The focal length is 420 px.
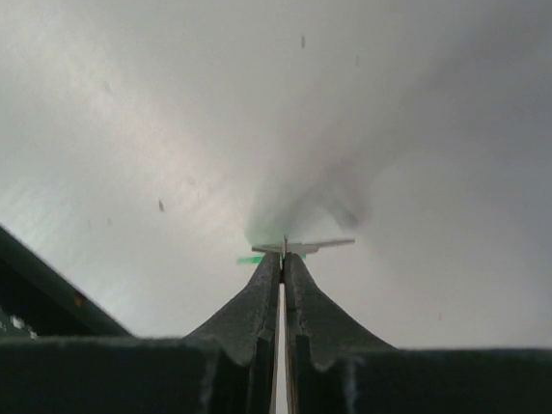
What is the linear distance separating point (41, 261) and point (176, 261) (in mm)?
72

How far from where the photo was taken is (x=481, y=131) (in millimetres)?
176

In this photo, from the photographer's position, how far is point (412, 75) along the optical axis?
0.167 m

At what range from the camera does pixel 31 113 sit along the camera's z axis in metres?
0.178

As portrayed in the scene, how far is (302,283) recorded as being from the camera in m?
0.109

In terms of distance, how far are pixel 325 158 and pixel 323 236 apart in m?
0.039

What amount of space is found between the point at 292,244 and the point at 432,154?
0.250 feet

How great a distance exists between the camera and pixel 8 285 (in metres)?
0.223

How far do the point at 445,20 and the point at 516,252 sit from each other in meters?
0.116

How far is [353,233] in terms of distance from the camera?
198 millimetres

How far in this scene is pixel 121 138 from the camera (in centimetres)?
18.2

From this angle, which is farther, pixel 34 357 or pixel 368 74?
pixel 368 74

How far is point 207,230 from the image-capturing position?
7.86 inches

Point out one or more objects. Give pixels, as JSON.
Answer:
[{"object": "small green-headed key", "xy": [302, 244]}]

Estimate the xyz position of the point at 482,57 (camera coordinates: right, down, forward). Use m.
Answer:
(0.082, -0.060, 0.163)

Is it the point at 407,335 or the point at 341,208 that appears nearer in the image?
the point at 341,208

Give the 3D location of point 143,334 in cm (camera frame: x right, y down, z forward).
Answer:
(-7.3, 7.1, 23.0)

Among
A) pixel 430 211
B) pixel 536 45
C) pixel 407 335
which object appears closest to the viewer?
pixel 536 45
